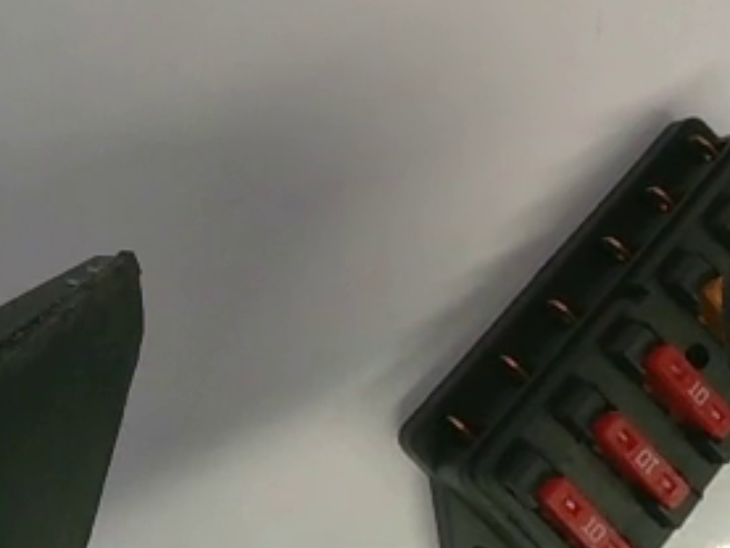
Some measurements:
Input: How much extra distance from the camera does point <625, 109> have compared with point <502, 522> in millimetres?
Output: 32 mm.
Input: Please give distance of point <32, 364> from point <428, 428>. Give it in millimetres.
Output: 101 mm.
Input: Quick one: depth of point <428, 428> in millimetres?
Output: 200 mm.
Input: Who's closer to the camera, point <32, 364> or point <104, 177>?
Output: Point <32, 364>.
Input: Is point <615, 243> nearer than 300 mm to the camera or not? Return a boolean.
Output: True
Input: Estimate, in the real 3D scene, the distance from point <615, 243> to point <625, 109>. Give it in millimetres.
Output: 35 mm.
